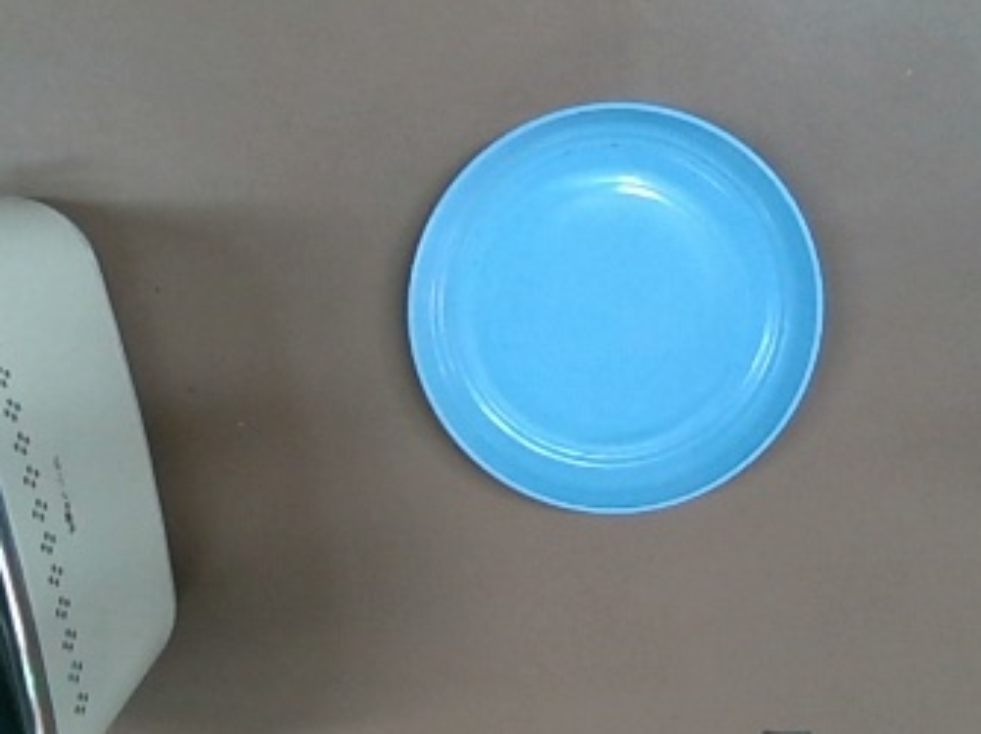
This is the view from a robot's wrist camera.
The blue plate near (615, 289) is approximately 198 millimeters in width.
